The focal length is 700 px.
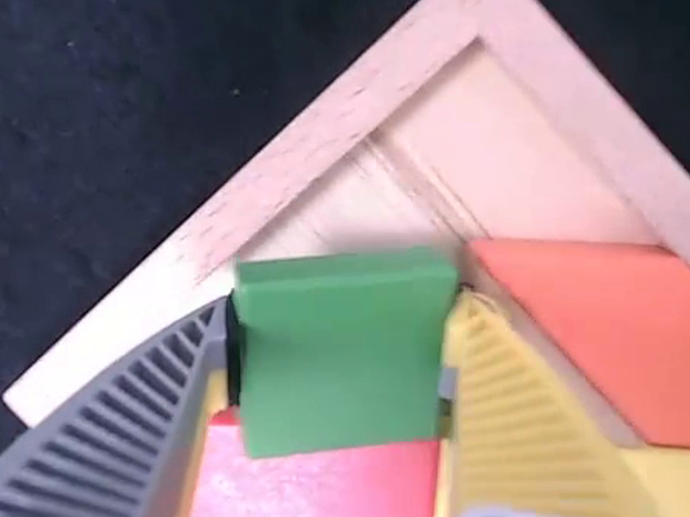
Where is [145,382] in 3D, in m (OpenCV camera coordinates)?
(-0.030, 0.019, 0.105)

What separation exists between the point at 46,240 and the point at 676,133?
121mm

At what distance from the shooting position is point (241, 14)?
12.4 centimetres

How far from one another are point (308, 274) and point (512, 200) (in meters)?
0.043

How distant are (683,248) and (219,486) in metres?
0.101

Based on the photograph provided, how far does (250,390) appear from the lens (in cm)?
12.7

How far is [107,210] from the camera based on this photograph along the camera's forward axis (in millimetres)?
133

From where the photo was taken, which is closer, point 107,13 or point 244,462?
point 107,13

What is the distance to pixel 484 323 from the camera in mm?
121

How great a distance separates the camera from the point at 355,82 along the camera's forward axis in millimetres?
126

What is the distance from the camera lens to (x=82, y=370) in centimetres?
14.1

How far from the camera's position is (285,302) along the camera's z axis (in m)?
0.120

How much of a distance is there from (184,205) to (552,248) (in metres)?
0.070

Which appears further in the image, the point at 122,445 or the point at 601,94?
the point at 601,94

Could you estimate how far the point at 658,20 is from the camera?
5.05 inches

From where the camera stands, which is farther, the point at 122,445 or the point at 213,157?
the point at 213,157

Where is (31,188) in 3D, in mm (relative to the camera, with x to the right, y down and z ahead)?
(-61, -14, 131)

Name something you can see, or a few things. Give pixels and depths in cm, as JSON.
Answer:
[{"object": "green square", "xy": [336, 299], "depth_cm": 12.1}, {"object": "tray", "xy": [305, 143], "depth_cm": 13.0}]
